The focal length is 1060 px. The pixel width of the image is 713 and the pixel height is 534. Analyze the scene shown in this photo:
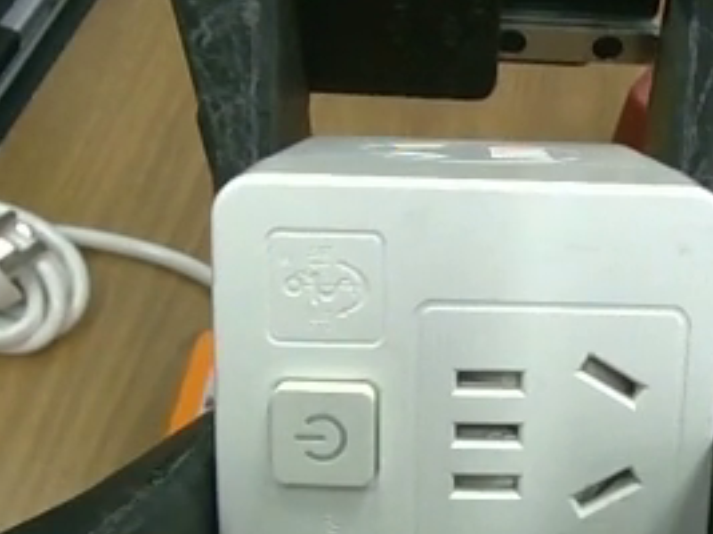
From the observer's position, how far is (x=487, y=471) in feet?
0.401

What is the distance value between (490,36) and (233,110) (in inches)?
2.48

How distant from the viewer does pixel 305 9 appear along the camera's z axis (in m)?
0.204

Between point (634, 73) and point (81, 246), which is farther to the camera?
point (634, 73)

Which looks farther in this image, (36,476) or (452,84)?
(36,476)

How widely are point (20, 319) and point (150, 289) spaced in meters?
0.053

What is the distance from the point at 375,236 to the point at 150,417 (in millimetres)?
298

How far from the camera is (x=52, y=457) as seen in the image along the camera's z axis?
38.7 cm

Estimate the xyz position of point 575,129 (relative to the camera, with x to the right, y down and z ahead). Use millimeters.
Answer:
(113, -71, 536)

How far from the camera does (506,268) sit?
119 millimetres

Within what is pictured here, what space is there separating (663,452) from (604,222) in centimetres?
2.8

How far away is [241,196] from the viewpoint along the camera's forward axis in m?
0.121

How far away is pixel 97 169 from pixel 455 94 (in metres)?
0.290

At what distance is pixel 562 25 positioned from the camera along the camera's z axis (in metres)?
0.207

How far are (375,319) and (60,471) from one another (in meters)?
0.290

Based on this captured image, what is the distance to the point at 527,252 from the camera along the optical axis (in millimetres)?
118

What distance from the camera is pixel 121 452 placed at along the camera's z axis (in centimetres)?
39.1

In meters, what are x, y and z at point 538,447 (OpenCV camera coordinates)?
(0.021, 0.021, 0.121)

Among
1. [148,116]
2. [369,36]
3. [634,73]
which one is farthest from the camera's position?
[634,73]

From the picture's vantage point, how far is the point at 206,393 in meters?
0.364

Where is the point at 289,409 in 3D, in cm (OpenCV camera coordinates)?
(-0.7, 1.6, 12.2)

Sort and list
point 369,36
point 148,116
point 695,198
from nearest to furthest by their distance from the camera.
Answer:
point 695,198 < point 369,36 < point 148,116
